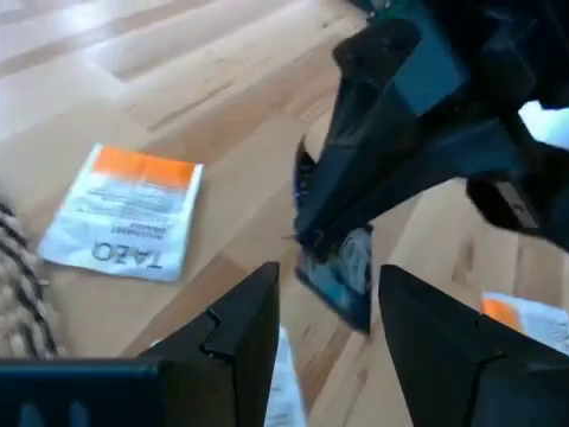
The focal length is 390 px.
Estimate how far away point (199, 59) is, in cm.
31.3
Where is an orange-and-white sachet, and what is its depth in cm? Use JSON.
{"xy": [125, 214], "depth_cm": 20.6}
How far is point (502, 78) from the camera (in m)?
0.130
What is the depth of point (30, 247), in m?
0.179
